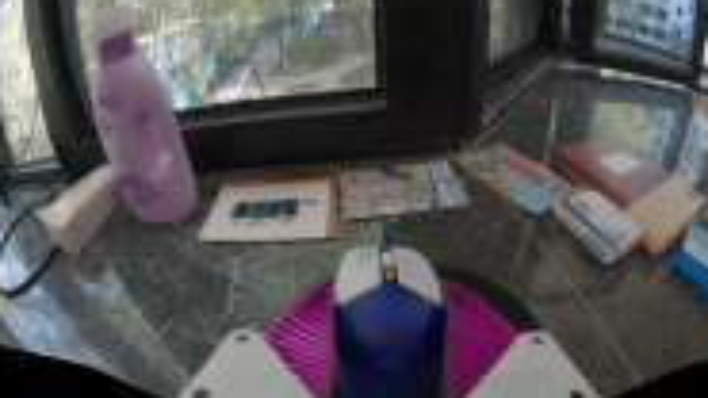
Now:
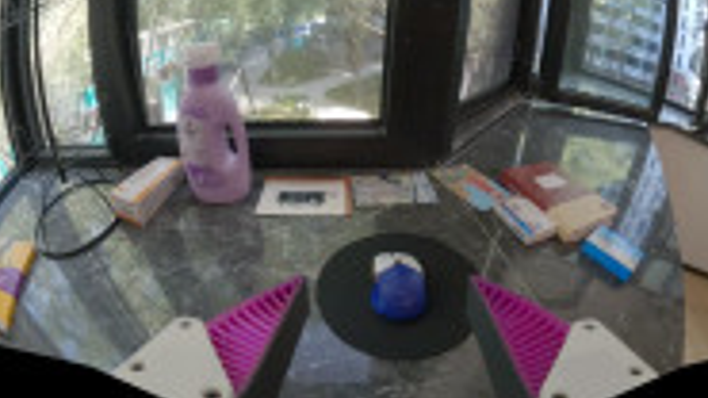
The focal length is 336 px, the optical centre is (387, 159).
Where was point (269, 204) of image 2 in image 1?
[220, 224]
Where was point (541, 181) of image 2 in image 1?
[610, 164]
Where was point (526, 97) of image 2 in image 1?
[557, 59]
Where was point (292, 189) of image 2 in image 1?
[254, 198]
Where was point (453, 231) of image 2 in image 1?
[497, 254]
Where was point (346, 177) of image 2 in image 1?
[333, 175]
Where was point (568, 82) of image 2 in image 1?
[602, 42]
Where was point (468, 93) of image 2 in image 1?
[495, 55]
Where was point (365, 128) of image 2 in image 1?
[356, 102]
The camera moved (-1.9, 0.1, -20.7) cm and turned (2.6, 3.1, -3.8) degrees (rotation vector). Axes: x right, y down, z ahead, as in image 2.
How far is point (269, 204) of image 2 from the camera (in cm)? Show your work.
Same point in image 1: (220, 224)
Lens distortion: too large to triangulate
Depth ≈ 54.5 cm
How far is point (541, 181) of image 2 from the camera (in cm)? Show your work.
Same point in image 1: (610, 164)
Lens distortion: too large to triangulate
Depth ≈ 61.4 cm
